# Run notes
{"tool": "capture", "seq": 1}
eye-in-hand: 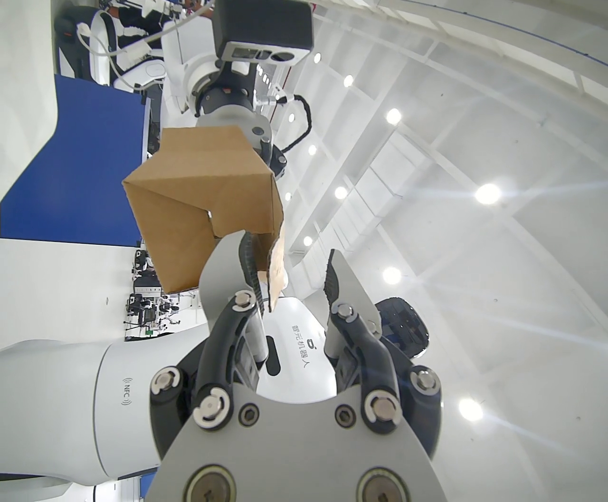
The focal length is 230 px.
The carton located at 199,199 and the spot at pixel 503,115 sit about 5.7 meters from each other.
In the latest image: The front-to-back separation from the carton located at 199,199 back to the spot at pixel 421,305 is 4.7 meters.
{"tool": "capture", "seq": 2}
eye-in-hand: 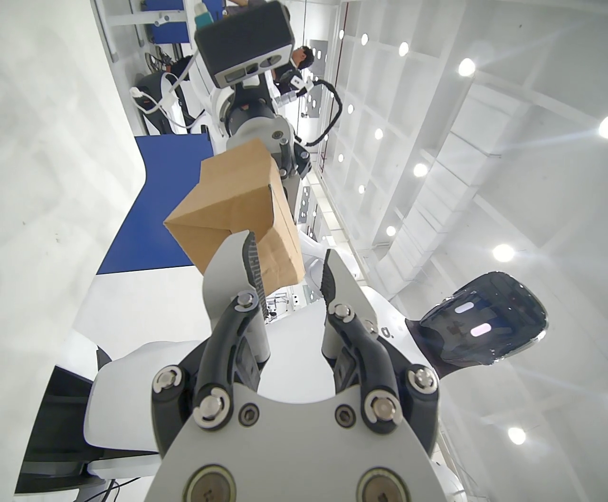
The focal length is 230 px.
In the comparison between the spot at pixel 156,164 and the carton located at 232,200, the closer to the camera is the carton located at 232,200.
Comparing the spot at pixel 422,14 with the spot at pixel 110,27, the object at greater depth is the spot at pixel 422,14.
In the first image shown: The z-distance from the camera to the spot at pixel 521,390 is 3.1 meters.
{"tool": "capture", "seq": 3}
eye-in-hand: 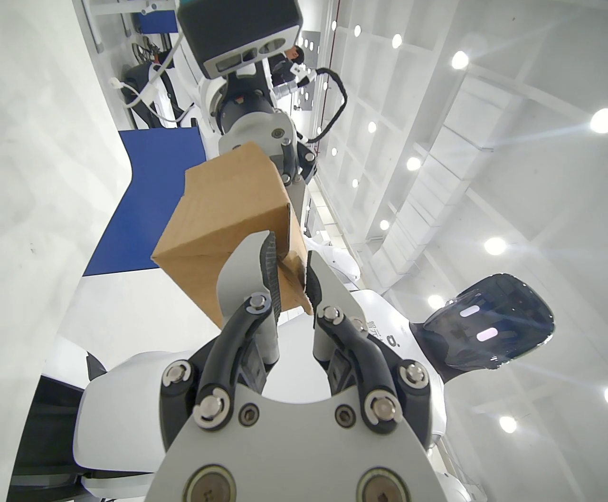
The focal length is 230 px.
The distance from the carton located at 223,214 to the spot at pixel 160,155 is 1.0 meters.
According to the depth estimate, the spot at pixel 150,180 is 1.0 meters from the camera.
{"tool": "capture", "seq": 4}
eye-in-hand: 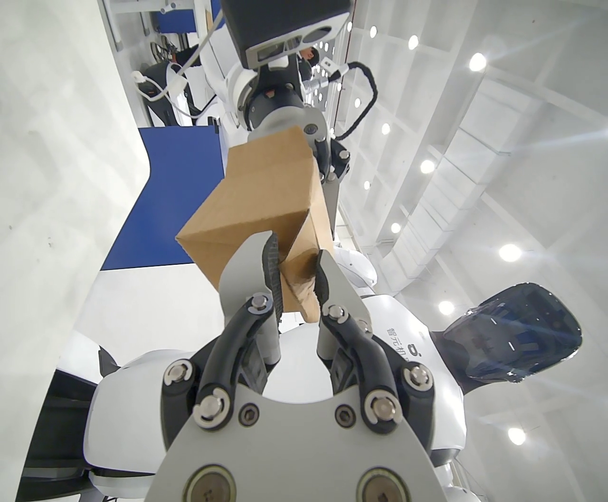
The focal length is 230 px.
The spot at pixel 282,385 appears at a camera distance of 0.4 meters.
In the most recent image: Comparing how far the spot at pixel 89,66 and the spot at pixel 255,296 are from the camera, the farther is the spot at pixel 89,66.
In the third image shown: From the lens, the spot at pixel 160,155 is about 0.9 meters away.
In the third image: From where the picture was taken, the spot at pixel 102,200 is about 0.4 meters away.
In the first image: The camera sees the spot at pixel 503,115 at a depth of 3.7 meters.
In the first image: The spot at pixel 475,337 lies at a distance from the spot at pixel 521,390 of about 1.0 meters.
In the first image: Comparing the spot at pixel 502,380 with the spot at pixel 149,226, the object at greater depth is the spot at pixel 502,380.
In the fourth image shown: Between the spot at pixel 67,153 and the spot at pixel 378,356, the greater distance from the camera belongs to the spot at pixel 67,153.
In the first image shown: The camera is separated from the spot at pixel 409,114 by 4.9 meters.
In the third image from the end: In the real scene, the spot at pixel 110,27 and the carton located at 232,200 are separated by 2.6 meters, point to point.
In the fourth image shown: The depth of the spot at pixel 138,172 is 0.5 meters.
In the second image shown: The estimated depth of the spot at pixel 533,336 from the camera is 0.4 meters.
